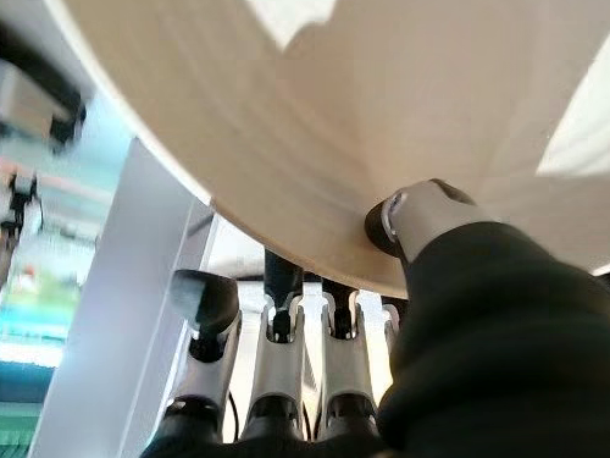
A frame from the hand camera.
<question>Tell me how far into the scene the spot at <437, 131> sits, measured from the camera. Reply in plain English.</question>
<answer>13.3 cm from the camera.</answer>
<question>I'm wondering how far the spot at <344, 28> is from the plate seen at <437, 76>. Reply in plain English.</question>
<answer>3.5 cm</answer>
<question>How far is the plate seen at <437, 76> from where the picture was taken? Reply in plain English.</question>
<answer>About 12.8 cm.</answer>
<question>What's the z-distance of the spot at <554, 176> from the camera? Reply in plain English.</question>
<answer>It's roughly 13.1 cm from the lens.</answer>
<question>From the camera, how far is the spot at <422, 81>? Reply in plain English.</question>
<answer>The camera is 12.8 cm from the spot at <422, 81>.</answer>
